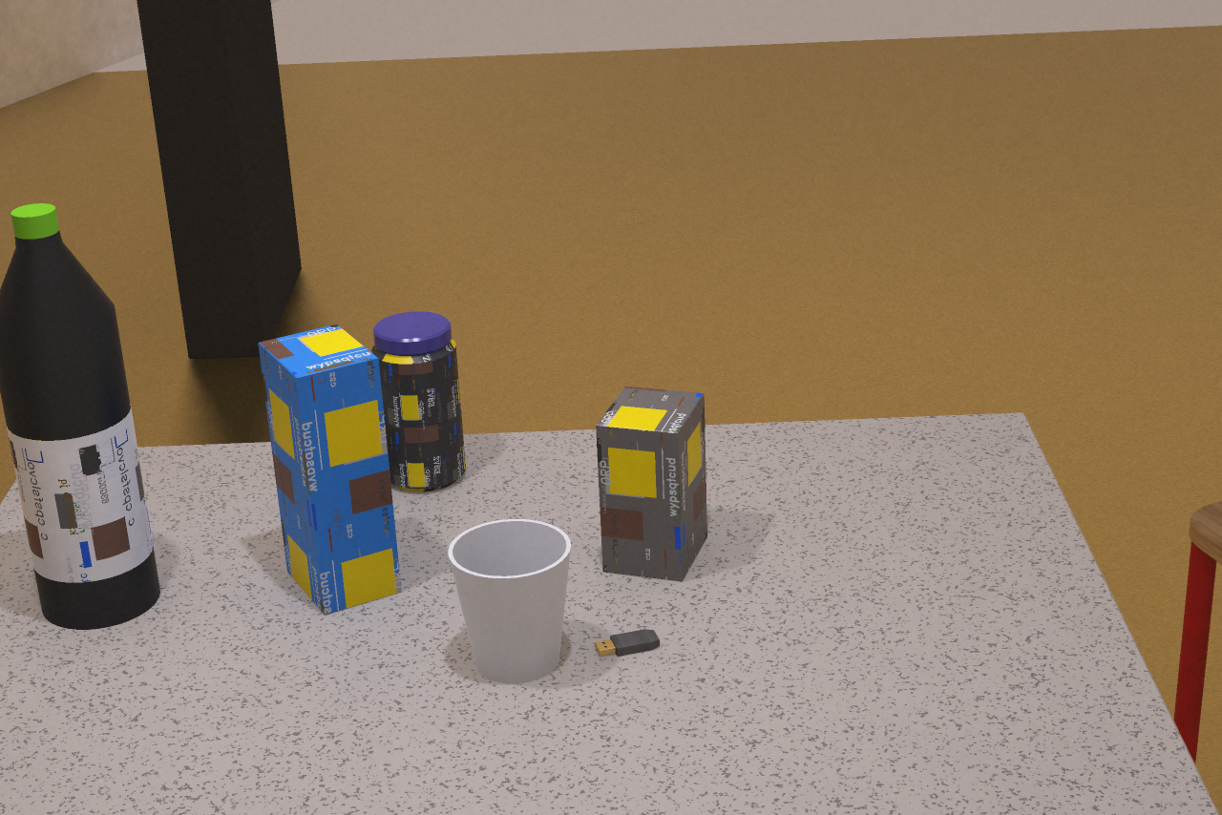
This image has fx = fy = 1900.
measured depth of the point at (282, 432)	1.39 m
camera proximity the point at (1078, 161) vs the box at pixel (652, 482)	the box at pixel (652, 482)
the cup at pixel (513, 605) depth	1.28 m
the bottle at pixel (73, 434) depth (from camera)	1.34 m
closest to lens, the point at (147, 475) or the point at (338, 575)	the point at (338, 575)
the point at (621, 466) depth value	1.41 m
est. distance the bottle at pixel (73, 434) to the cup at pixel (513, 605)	0.34 m
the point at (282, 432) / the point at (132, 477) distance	0.11 m
